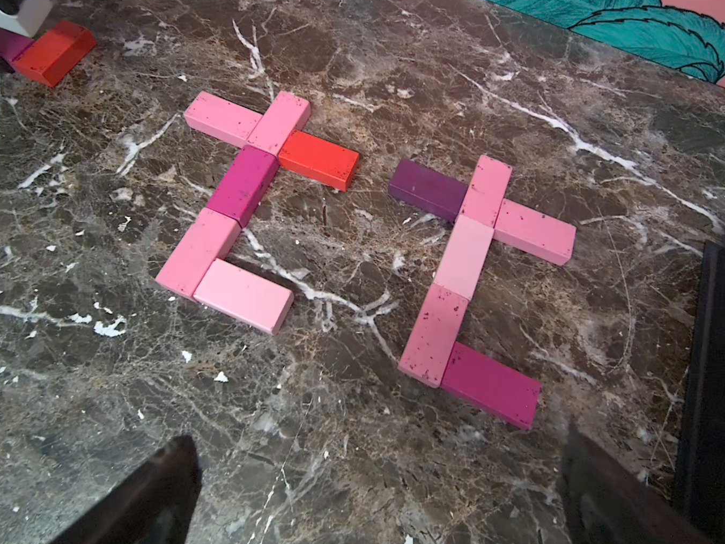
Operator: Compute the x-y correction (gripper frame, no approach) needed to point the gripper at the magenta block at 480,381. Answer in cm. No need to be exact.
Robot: Move 7 cm to the right and 9 cm down.
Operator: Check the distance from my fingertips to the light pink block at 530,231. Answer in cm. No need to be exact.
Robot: About 23 cm.
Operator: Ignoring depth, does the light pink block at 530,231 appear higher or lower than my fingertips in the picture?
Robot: In the picture, the light pink block at 530,231 appears higher than the fingertips.
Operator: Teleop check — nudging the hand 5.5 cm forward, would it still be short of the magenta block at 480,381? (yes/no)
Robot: yes
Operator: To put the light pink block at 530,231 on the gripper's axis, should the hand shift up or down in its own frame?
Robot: The gripper should go down.
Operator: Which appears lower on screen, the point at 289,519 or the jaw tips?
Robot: The point at 289,519 is lower in the picture.
